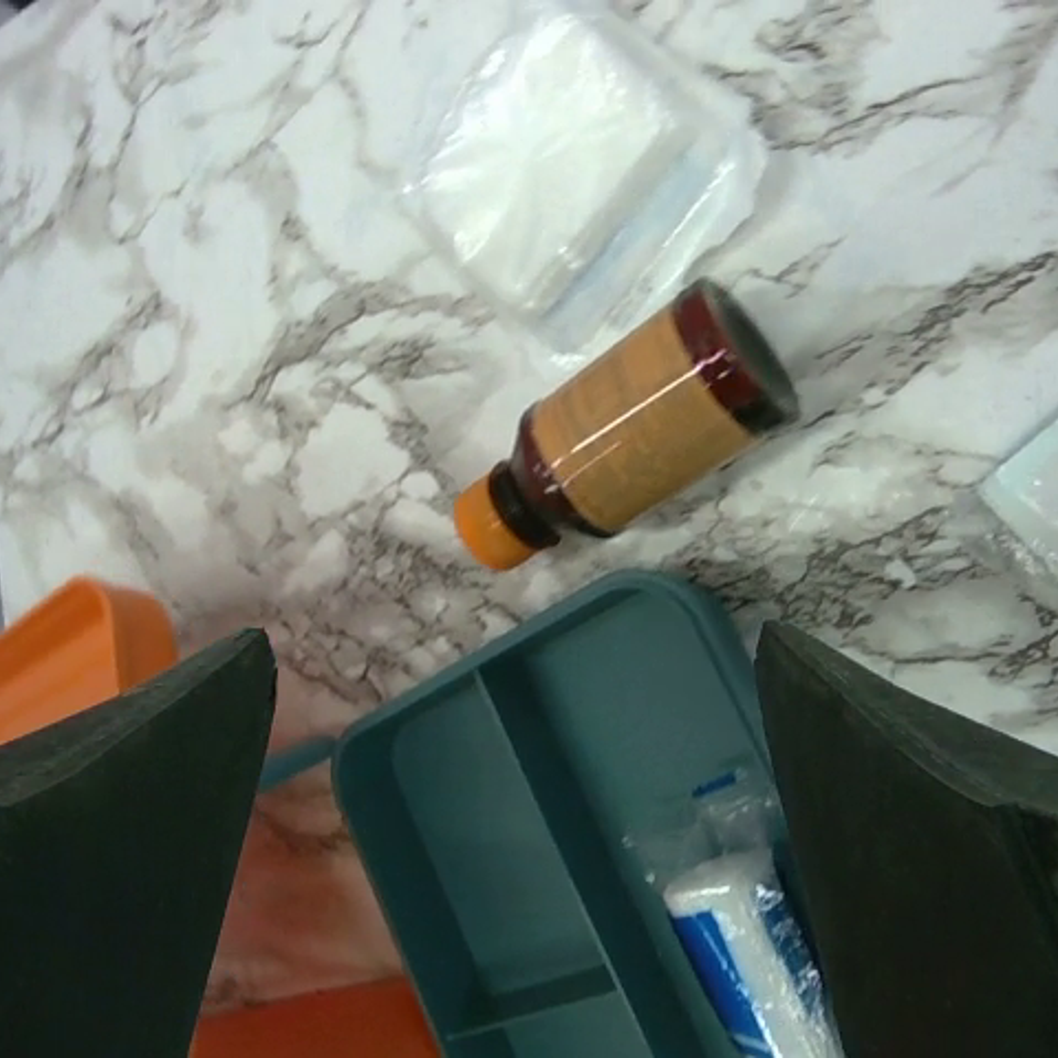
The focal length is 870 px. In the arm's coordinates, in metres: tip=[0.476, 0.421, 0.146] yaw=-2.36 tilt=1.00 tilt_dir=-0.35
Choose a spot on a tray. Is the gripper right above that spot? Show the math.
Tray: pixel (543, 816)
Where the gripper would land: (755, 598)
Offset right in the picture ≈ -0.058 m
Offset up in the picture ≈ -0.067 m
Picture right, in the arm's axes = (cos(yaw), sin(yaw)) = (cos(-2.36), sin(-2.36)) = (-0.710, -0.704)
Picture up, in the arm's axes = (-sin(yaw), cos(yaw)) = (0.704, -0.710)
Move = offset right × picture right + offset up × picture up = -0.058 × (-0.710, -0.704) + (-0.067) × (0.704, -0.710) = (-0.006, 0.088) m
New position = tip + move = (0.476, 0.421) + (-0.006, 0.088) = (0.470, 0.509) m
Length of the move = √((-0.006)² + 0.088²) = 0.088 m
Lined up (within 0.02 m)? 0.088 ≥ 0.02, so no
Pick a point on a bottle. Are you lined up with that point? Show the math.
Bottle: pixel (629, 428)
Where the gripper would land: (755, 598)
Offset right in the picture ≈ -0.016 m
Offset up in the picture ≈ 0.046 m
Picture right, in the arm's axes = (cos(yaw), sin(yaw)) = (cos(-2.36), sin(-2.36)) = (-0.710, -0.704)
Picture up, in the arm's axes = (-sin(yaw), cos(yaw)) = (0.704, -0.710)
Move = offset right × picture right + offset up × picture up = -0.016 × (-0.710, -0.704) + 0.046 × (0.704, -0.710) = (0.044, -0.021) m
New position = tip + move = (0.476, 0.421) + (0.044, -0.021) = (0.520, 0.400) m
Length of the move = √(0.044² + (-0.021)²) = 0.049 m
Lined up (within 0.02 m)? 0.049 ≥ 0.02, so no
